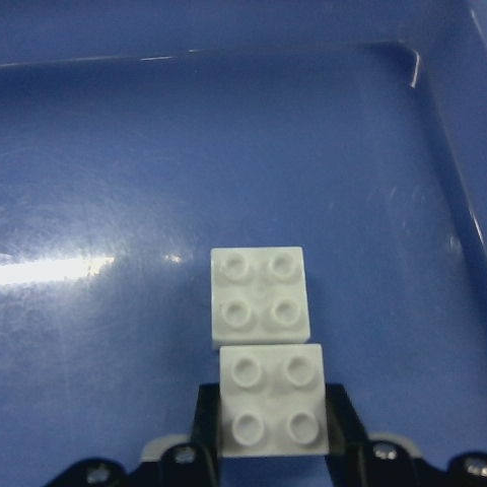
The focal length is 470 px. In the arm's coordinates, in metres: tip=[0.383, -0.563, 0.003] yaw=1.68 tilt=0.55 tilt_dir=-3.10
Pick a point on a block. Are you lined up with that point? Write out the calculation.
Block: at (273, 415)
Where the gripper would land: (271, 413)
Offset right in the image ≈ -0.001 m
Offset up in the image ≈ -0.003 m
Image right, in the arm's axes = (cos(yaw), sin(yaw)) = (cos(1.68), sin(1.68)) = (-0.109, 0.994)
Image up, in the arm's axes = (-sin(yaw), cos(yaw)) = (-0.994, -0.109)
Move = offset right × image right + offset up × image up = -0.001 × (-0.109, 0.994) + (-0.003) × (-0.994, -0.109) = (0.003, -0.001) m
Target = tip + move = (0.383, -0.563) + (0.003, -0.001) = (0.386, -0.564) m
Length of the move = √(0.003² + (-0.001)²) = 0.003 m
Lined up (within 0.02 m)? 0.003 < 0.02, so yes
